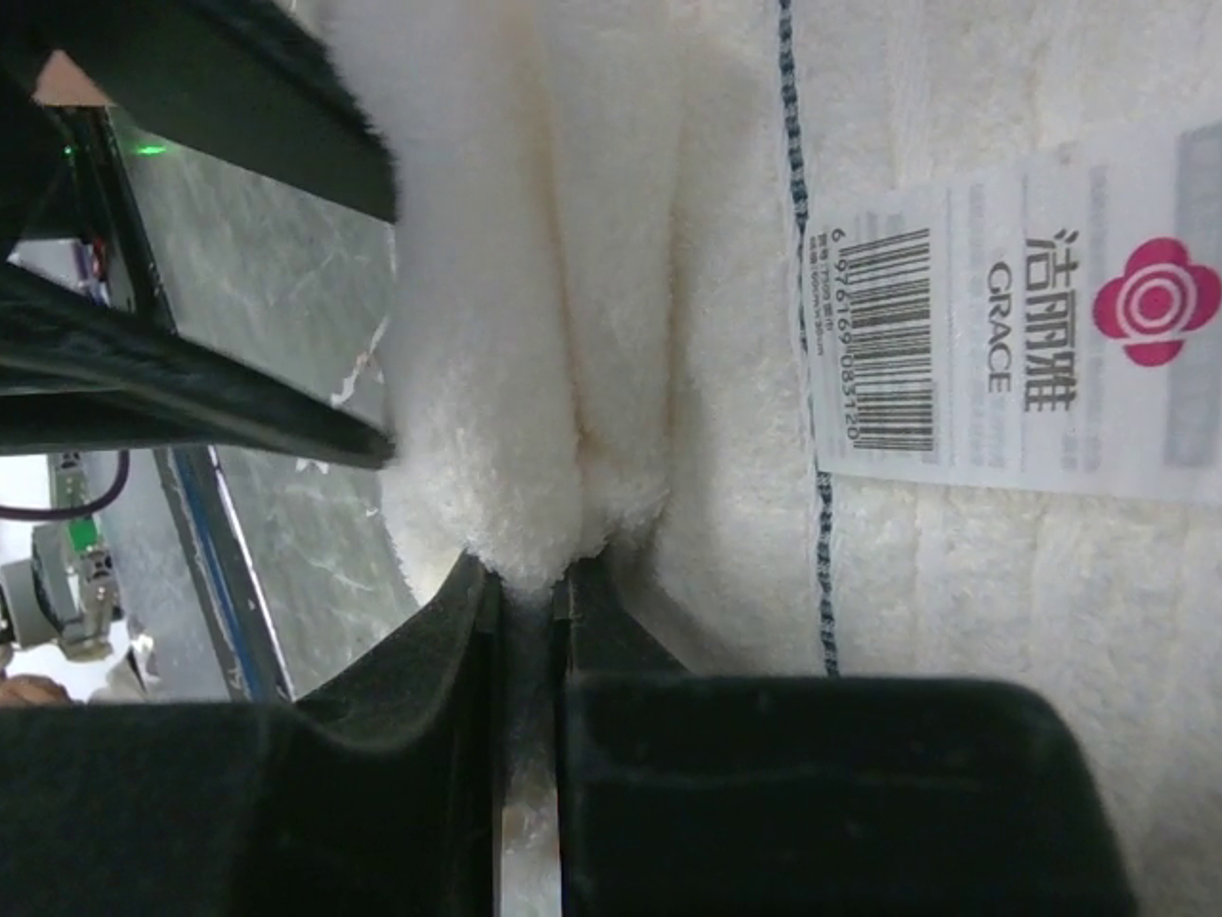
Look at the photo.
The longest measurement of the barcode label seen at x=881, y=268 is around 2.3 cm.
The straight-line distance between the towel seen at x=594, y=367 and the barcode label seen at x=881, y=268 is 4.3 cm.
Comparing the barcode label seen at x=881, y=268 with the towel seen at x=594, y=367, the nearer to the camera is the barcode label.
